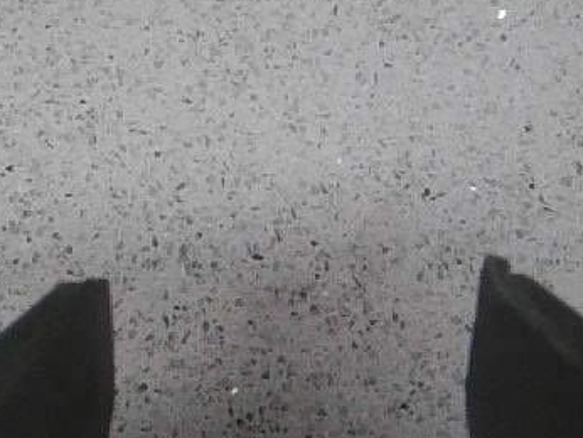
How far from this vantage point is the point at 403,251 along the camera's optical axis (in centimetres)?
25.6

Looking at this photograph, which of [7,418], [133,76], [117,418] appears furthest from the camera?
[133,76]

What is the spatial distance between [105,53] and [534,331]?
20.6cm

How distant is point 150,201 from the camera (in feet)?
0.849

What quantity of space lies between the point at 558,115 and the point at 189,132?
0.120m

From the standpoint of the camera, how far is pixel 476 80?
0.889ft

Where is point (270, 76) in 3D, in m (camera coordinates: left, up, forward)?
(0.007, 0.047, 0.270)

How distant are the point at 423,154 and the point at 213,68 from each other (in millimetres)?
75

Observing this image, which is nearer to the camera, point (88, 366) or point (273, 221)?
point (88, 366)

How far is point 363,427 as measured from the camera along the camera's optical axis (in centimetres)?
24.3

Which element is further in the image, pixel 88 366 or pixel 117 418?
pixel 117 418

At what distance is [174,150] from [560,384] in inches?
7.36

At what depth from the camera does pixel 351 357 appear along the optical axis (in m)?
0.248

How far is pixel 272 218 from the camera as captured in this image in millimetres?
258

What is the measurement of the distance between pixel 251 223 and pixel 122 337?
5.1 centimetres

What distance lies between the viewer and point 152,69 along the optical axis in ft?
0.886

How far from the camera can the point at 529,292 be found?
0.109 m

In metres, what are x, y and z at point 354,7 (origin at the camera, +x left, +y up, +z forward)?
(-0.022, 0.072, 0.277)

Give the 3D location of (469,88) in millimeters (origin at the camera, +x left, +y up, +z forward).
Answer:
(-59, 43, 270)

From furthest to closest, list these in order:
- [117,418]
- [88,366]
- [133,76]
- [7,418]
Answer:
[133,76], [117,418], [88,366], [7,418]

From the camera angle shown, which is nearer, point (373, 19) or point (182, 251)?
point (182, 251)

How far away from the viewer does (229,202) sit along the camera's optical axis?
25.9cm

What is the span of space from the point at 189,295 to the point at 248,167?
0.144 ft
